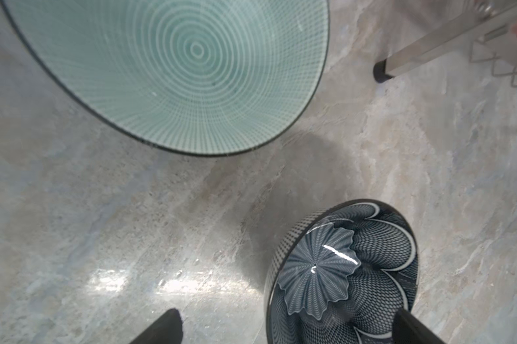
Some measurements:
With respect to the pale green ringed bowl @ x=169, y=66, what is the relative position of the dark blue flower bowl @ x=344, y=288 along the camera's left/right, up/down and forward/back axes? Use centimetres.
11.1 centimetres to the right, 13.9 centimetres down, 6.4 centimetres forward

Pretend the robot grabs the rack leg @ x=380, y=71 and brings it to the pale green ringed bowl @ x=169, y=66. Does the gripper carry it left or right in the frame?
left

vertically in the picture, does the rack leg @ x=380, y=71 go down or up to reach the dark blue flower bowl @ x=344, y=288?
down

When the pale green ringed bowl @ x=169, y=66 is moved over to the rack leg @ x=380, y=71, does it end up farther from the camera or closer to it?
farther

